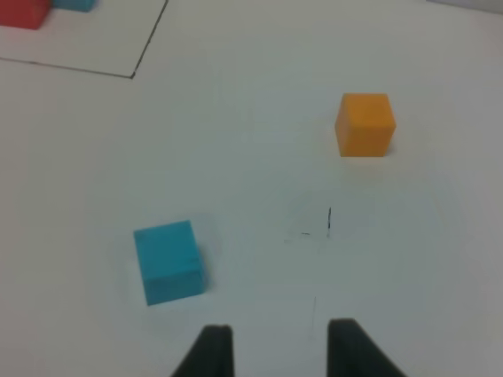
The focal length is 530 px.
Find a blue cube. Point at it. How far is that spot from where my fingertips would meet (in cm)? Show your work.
Where the fingertips would meet: at (274, 353), depth ≈ 12.0 cm
Blue cube: at (168, 261), depth ≈ 36.0 cm
Ahead = object depth - fingertip depth = 36.0 - 12.0 = 24.0 cm
Right of the fingertips ≈ -6.2 cm
Down from the fingertips ≈ 0.0 cm
Total distance = sqrt(ahead^2 + right^2 + down^2) = sqrt(24.0^2 + (-6.2)^2 + 0.0^2) = 24.8 cm
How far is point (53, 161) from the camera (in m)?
0.460
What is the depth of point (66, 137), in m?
0.477
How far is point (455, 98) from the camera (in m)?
0.540
